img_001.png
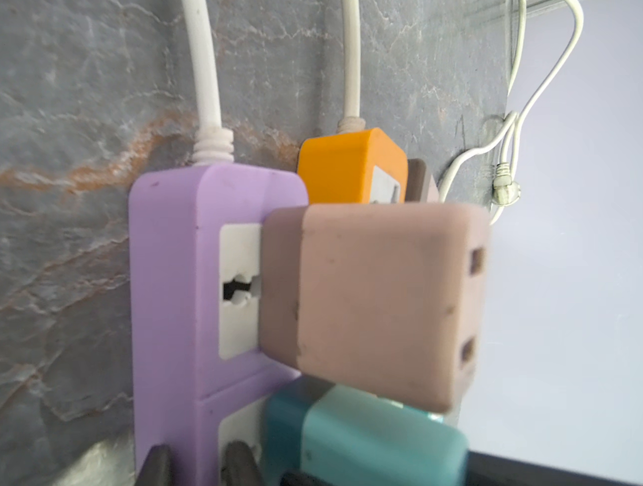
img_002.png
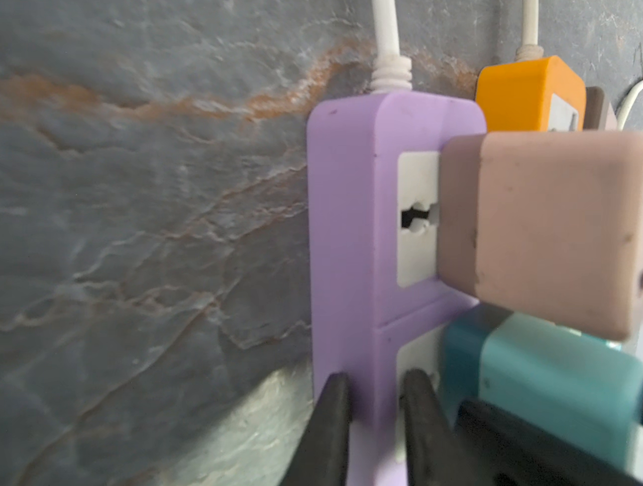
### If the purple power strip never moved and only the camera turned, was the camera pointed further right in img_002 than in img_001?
no

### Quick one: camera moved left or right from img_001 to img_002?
left

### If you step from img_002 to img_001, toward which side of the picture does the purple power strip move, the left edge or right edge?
left edge

